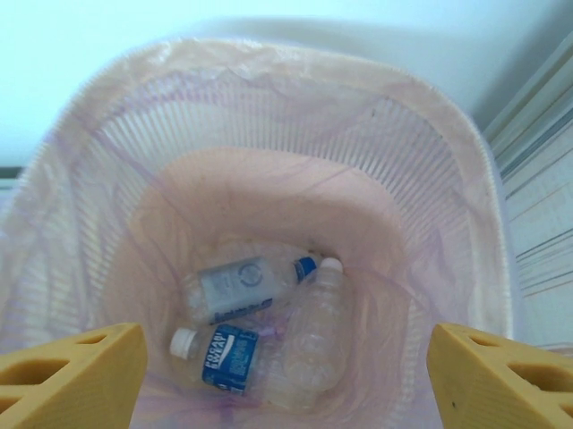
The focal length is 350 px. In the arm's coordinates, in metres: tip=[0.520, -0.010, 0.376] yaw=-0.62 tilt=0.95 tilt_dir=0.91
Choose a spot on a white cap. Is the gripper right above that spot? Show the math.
White cap: at (182, 340)
Spot straight below the gripper: (269, 382)
Gap right in the image ~ -0.096 m
Gap up in the image ~ 0.040 m
Image right, in the arm's axes = (cos(yaw), sin(yaw)) = (cos(-0.62), sin(-0.62)) = (0.814, -0.581)
Image up, in the arm's axes = (-sin(yaw), cos(yaw)) = (0.581, 0.814)
Move = gap right * image right + gap up * image up = -0.096 * (0.814, -0.581) + 0.040 * (0.581, 0.814) = (-0.055, 0.088) m
Target = tip + move = (0.520, -0.010) + (-0.055, 0.088) = (0.465, 0.078) m
Length of the move = sqrt((-0.055)**2 + 0.088**2) = 0.104 m
Lined up (within 0.02 m)? 0.104 >= 0.02, so no
